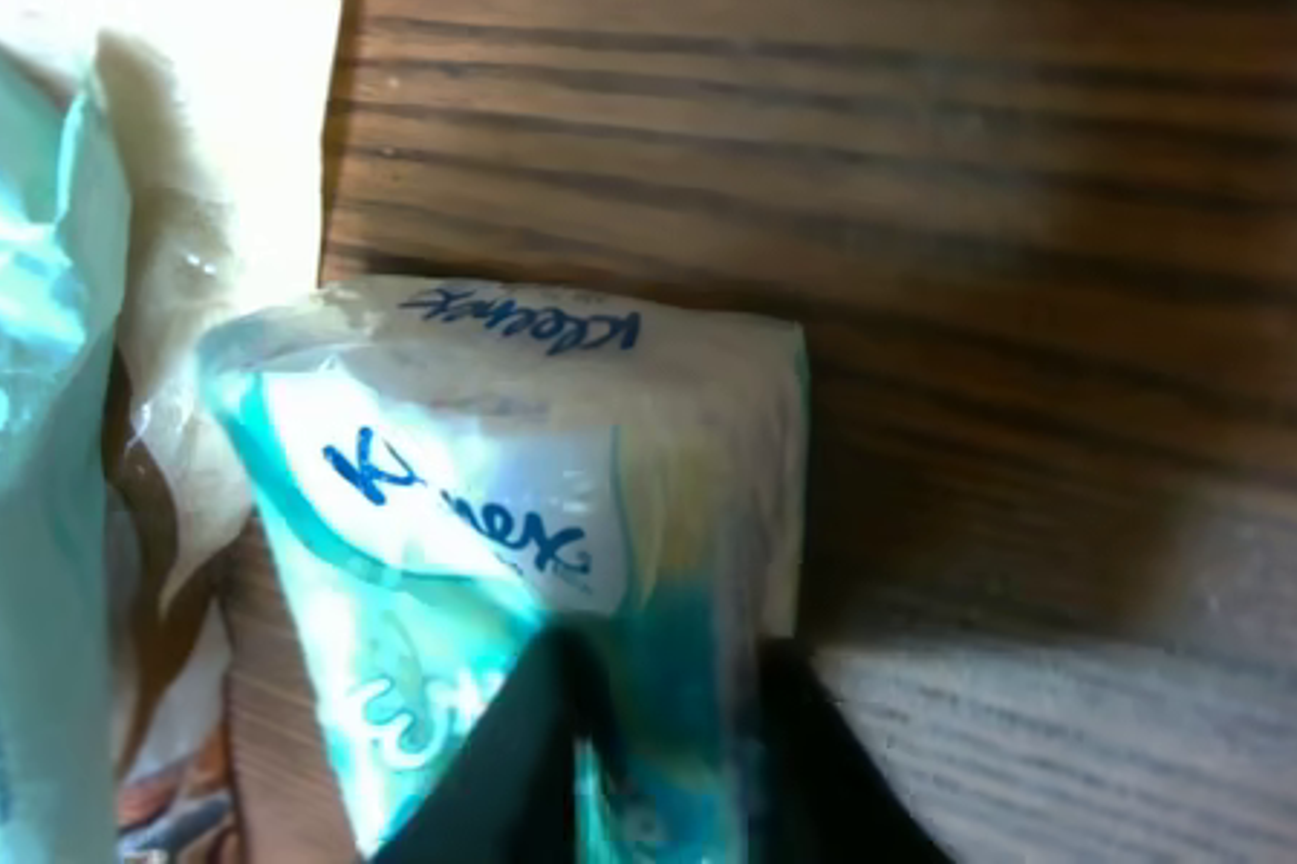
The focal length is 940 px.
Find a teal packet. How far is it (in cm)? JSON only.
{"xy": [518, 446], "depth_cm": 7.6}
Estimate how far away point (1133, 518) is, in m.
0.08
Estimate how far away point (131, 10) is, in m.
0.09
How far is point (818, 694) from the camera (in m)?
0.08
